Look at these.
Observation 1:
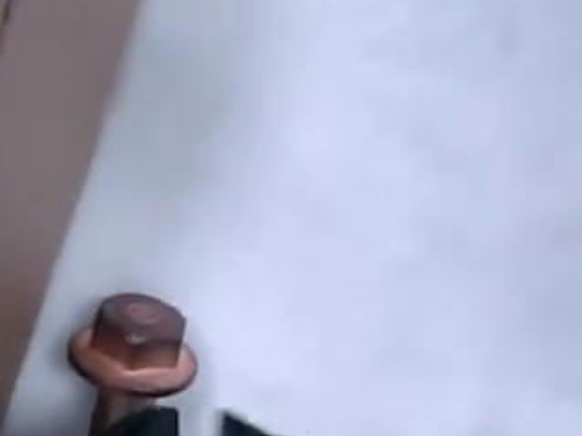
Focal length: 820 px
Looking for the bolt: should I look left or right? Left
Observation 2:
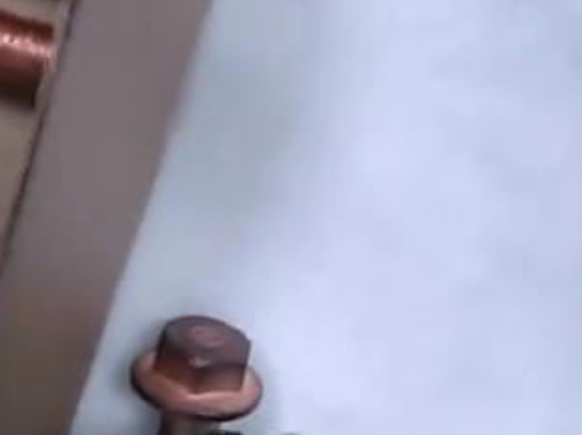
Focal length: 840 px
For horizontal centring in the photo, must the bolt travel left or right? Right
